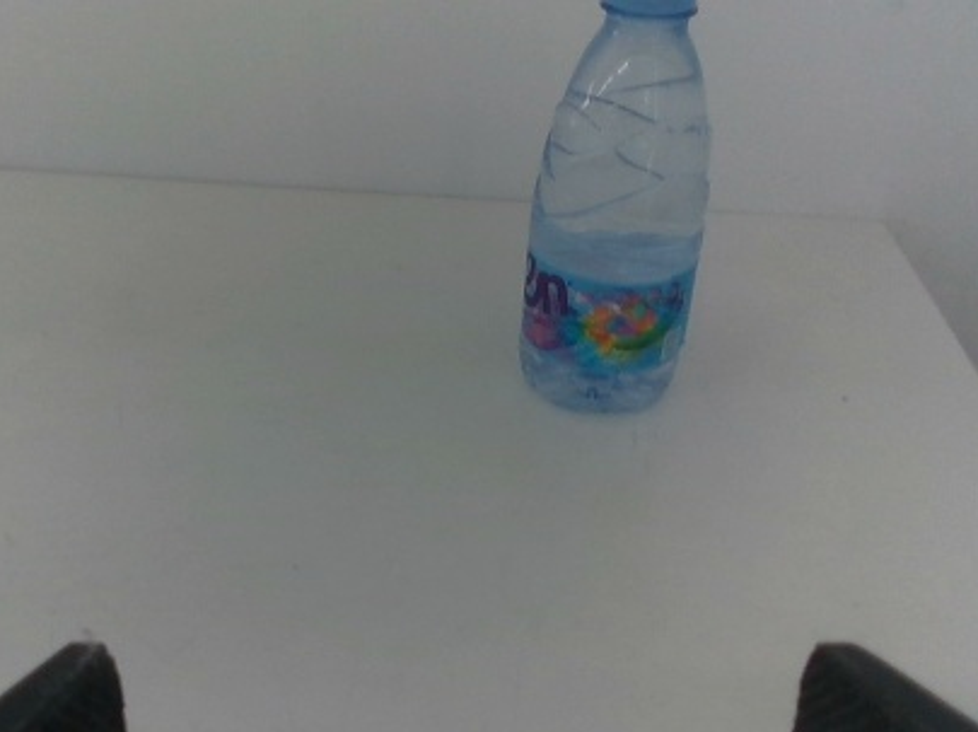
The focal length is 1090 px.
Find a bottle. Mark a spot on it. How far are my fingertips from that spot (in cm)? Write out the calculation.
Where the fingertips would meet: pixel (461, 723), depth ~ 11.9 cm
Bottle: pixel (619, 206), depth ~ 39.1 cm
Forward = object depth - fingertip depth = 39.1 - 11.9 = 27.2 cm
Right of the fingertips ~ 7.2 cm
Down from the fingertips ~ -11.2 cm
Distance = sqrt(forward**2 + right**2 + down**2) = sqrt(27.2**2 + 7.2**2 + (-11.2)**2) = 30.3 cm
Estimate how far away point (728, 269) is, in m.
0.558
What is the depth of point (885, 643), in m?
0.348
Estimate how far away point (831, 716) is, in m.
0.107
